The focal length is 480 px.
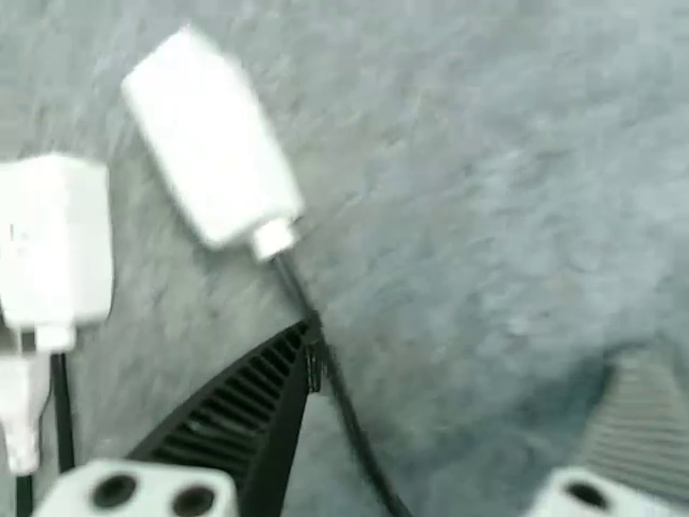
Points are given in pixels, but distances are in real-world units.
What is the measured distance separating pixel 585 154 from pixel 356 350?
60 mm

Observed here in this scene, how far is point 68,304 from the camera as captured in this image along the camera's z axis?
0.408ft

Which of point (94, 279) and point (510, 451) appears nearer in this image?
point (510, 451)

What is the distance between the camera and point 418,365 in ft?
0.336

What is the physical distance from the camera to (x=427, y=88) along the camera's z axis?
0.100 meters

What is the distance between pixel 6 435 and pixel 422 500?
116mm

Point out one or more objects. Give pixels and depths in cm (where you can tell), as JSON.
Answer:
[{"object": "black cord", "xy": [348, 414]}, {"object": "grey table", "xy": [484, 162]}, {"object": "white socket", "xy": [210, 151]}, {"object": "white plug", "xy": [19, 424], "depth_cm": 13.5}]

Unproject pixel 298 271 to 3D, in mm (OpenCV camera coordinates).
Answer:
(-10, 3, 111)

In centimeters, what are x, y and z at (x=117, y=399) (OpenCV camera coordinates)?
(-5.9, 3.7, 12.8)

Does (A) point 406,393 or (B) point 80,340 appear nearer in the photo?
(A) point 406,393

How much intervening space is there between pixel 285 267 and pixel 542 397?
6.0cm

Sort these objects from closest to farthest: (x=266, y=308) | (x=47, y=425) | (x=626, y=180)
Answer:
(x=626, y=180) → (x=266, y=308) → (x=47, y=425)

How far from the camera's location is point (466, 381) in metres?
0.099

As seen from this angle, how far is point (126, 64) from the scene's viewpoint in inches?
4.95

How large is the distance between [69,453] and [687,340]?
0.148 meters

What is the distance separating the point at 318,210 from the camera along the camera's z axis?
10.9 centimetres

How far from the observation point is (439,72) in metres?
0.100

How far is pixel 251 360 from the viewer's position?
10.8cm
